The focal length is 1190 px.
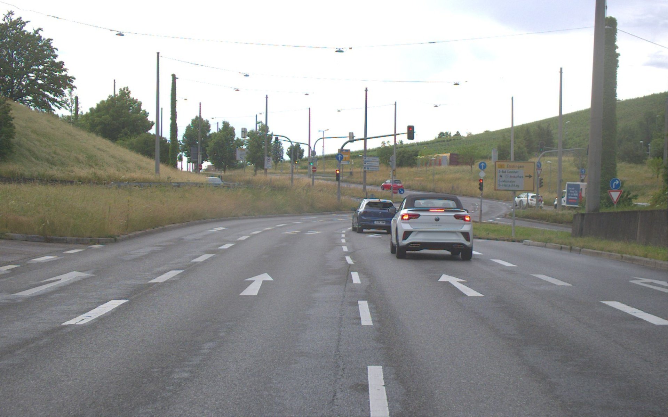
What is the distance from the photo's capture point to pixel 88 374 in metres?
9.47

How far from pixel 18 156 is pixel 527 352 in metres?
70.6

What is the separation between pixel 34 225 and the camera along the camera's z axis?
3199cm

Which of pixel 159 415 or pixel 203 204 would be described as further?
pixel 203 204

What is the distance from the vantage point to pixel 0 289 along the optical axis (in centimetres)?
1732

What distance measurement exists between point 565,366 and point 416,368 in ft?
4.27

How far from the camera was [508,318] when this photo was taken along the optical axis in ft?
45.1

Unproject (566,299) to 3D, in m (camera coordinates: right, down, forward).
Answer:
(3.20, 1.29, 16.27)

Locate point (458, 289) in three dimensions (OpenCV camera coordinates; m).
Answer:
(1.87, 1.26, 17.64)

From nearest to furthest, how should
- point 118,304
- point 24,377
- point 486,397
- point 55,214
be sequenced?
1. point 486,397
2. point 24,377
3. point 118,304
4. point 55,214

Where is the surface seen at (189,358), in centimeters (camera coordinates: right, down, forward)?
(-123, 133, 1032)

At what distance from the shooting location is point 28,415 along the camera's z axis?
7764 millimetres

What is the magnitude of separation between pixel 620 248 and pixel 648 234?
108 inches

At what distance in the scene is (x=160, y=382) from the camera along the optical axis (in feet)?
29.9

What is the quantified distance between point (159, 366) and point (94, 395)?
1377 millimetres

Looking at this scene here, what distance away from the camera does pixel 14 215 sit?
32.3 meters

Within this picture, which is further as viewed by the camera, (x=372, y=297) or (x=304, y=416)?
(x=372, y=297)

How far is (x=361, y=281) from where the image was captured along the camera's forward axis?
62.3 feet

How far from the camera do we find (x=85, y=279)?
1905 centimetres

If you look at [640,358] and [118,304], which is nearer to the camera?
[640,358]

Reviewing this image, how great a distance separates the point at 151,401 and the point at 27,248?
19670mm

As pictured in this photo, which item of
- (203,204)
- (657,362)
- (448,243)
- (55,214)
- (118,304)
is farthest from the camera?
(203,204)

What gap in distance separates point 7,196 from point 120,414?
3004 centimetres
